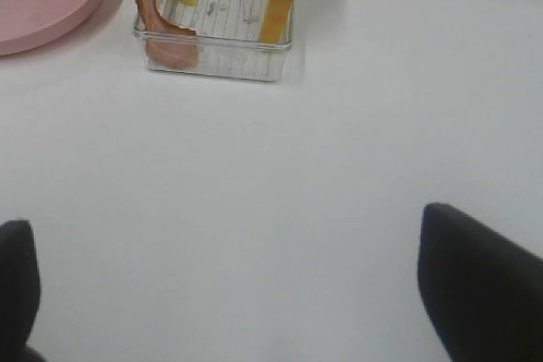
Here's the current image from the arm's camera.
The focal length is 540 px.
1. How far must the jaws travel forward to reach the level of the bacon at (178, 56)?
The bacon at (178, 56): 34.9 cm.
2. Based on this wrist cam shot, is the bacon at (178, 56) left of where the TCP is now?
yep
